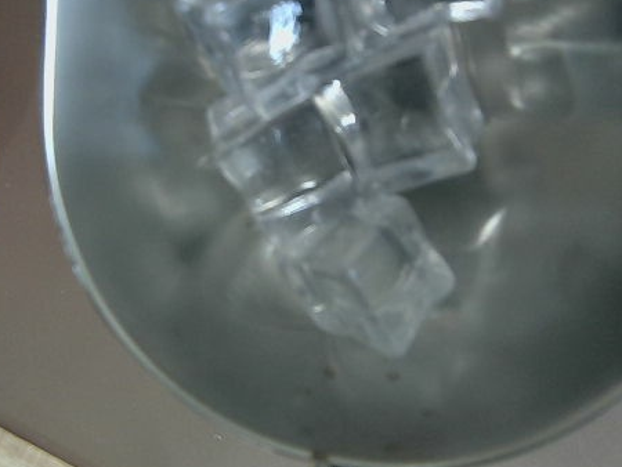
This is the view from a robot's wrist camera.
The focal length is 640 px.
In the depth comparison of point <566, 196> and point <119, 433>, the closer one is point <566, 196>.
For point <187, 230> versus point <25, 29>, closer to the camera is point <187, 230>.
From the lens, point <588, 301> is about seventeen centimetres away.
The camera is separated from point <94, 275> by fifteen centimetres.
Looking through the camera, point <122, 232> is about sixteen centimetres away.
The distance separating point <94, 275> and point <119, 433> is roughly thirty-three centimetres.
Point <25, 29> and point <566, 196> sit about twenty-six centimetres from each other.
